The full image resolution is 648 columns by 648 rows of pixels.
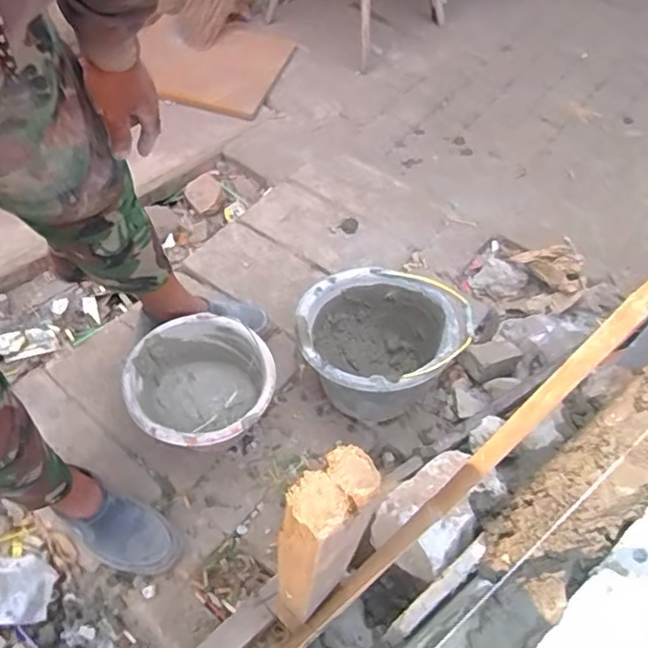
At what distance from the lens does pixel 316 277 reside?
1.395 m

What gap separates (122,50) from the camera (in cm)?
57.8

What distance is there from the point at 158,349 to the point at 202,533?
1.124 feet

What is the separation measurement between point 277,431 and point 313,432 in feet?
0.235

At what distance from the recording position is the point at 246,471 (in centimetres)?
110.6

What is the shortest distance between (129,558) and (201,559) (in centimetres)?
12.4

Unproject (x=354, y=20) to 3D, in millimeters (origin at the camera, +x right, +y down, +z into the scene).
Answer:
(98, -1027, 2033)

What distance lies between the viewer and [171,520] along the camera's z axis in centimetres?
104.3

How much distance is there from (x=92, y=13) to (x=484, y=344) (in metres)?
0.970

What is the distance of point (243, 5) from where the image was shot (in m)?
2.004

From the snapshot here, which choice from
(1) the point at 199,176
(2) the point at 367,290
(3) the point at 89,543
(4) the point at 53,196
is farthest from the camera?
(1) the point at 199,176

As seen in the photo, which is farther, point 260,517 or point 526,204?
point 526,204

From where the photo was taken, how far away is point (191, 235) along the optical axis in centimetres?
153.8

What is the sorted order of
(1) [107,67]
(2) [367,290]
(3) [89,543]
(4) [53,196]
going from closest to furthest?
(1) [107,67] → (4) [53,196] → (3) [89,543] → (2) [367,290]

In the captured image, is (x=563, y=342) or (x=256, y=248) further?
(x=256, y=248)

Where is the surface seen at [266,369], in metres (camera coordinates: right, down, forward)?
(-0.103, 0.081, 1.035)

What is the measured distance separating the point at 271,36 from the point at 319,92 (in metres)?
0.332

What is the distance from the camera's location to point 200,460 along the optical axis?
3.659 ft

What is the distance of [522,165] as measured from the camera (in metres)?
1.684

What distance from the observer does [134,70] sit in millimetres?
636

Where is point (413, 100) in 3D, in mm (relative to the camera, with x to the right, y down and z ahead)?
(269, -678, 1832)

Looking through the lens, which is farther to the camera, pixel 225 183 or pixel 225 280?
pixel 225 183

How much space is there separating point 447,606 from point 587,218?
127.9 centimetres
